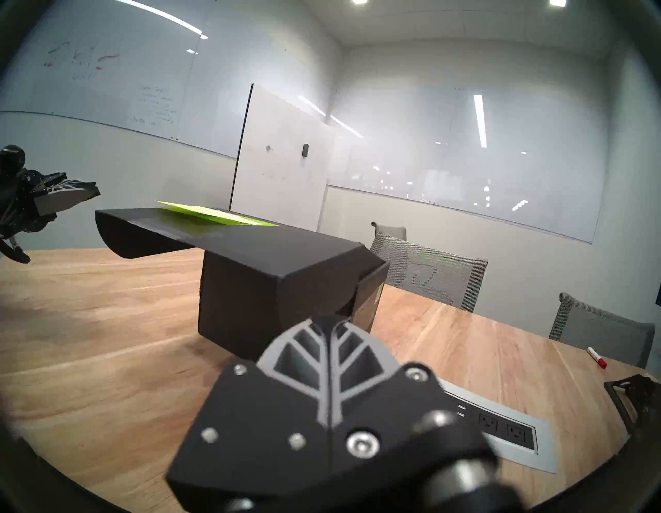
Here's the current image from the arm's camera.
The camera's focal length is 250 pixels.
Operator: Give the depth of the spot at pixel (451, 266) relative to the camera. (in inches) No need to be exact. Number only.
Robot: 36
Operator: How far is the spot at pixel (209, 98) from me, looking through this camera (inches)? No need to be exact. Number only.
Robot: 74
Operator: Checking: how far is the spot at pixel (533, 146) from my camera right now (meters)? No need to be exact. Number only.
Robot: 1.92
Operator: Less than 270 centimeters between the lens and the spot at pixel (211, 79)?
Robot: yes
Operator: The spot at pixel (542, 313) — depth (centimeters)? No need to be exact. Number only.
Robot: 190
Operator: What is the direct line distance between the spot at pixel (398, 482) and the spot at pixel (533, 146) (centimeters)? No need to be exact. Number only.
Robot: 279
